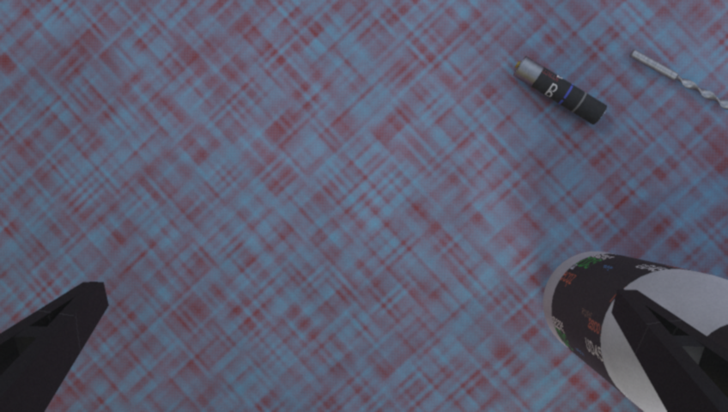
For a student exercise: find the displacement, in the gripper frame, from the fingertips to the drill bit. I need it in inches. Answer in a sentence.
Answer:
The three-part move needed to put the fingertips on the drill bit is 5.7 in right, 0.4 in up and 6.3 in forward.
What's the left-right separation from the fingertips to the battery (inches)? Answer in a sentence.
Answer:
The TCP must translate sideways to align with the battery, by 3.5 in right.
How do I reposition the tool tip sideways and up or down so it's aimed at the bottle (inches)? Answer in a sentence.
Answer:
Centering the claw on the bottle means moving it 3.2 in right and 2.1 in down.
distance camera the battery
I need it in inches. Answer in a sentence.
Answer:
The camera sees the battery at a depth of 10.0 in.
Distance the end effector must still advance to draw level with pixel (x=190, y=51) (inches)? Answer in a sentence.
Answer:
Moving straight along its axis, the tool tip reaches the level of pixel (x=190, y=51) after 7.2 in.
